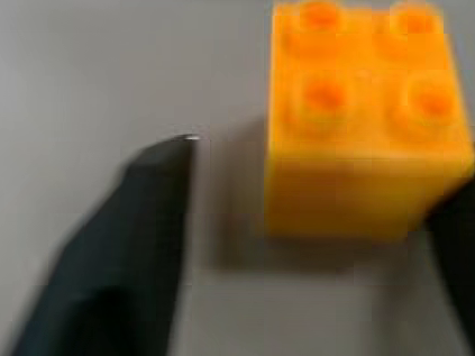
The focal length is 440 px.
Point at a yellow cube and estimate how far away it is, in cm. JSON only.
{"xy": [365, 125], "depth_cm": 7.5}
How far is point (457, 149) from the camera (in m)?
0.07
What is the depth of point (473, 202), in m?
0.08
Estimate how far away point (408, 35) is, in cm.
8.3
